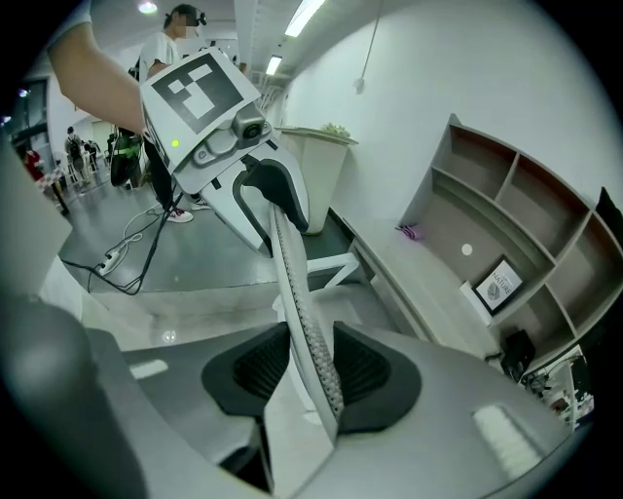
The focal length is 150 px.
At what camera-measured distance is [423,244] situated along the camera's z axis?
2.119ft

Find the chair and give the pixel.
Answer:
(289, 262)

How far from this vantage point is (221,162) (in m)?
0.108

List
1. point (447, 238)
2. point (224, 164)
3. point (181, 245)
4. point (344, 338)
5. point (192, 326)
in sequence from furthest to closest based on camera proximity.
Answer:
point (181, 245), point (192, 326), point (447, 238), point (224, 164), point (344, 338)

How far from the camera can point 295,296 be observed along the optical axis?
0.113 metres

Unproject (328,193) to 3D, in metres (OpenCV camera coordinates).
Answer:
(0.134, -0.415, 1.045)

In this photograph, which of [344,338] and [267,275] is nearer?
[344,338]

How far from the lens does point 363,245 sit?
1.877ft

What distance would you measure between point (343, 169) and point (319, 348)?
149.2 cm

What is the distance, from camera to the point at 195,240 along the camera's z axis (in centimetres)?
92.0

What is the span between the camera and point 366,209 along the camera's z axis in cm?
107.6

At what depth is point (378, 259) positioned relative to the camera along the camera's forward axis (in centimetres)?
46.8

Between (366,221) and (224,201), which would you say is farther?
(366,221)

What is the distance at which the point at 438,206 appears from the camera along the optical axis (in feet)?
1.916

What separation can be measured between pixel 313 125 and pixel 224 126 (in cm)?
234.8

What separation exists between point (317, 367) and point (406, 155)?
1051mm

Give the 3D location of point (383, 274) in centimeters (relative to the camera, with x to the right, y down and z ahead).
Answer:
(25.5, 8.7, 48.4)

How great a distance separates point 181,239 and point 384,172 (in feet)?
5.007
